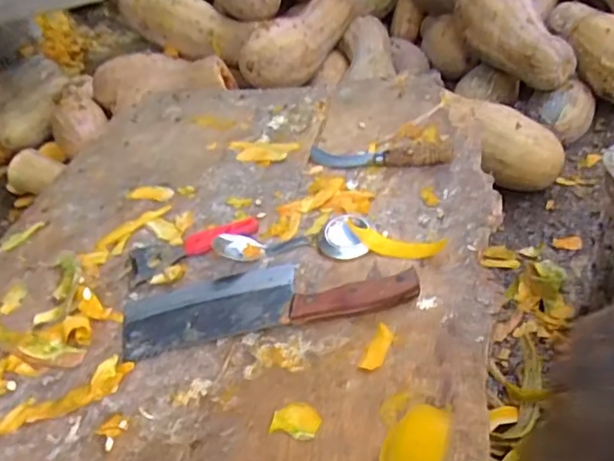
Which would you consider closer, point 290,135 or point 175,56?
point 290,135

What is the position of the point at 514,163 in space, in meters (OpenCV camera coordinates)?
(0.332, -0.108, 0.917)

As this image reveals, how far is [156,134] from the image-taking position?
830 mm

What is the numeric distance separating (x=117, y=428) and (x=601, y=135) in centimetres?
90.0

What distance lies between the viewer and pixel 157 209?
711mm

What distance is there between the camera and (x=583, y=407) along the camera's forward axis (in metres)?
0.240

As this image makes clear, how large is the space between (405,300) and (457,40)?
72.6 centimetres

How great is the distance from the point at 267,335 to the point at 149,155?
1.173 feet

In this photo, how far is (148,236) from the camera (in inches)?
26.72

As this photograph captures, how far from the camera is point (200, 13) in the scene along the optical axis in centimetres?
117.7

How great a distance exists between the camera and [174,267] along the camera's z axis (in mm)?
622

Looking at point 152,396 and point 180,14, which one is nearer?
point 152,396

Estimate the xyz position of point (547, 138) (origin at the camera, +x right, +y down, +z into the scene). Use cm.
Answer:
(38.2, -14.7, 90.7)

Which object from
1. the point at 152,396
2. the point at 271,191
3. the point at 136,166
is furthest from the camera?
the point at 136,166

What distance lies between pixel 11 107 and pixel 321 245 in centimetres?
94.9

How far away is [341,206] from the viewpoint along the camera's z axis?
654mm

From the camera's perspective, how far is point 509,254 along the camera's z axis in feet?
2.916

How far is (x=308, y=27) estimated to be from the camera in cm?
106.3

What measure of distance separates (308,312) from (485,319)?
0.161 m

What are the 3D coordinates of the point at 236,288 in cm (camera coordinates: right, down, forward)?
(-7.0, 5.8, 59.1)

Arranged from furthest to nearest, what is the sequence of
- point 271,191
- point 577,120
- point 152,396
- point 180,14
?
point 180,14
point 577,120
point 271,191
point 152,396

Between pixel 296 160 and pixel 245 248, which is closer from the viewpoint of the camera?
pixel 245 248

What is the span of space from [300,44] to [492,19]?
0.328 meters
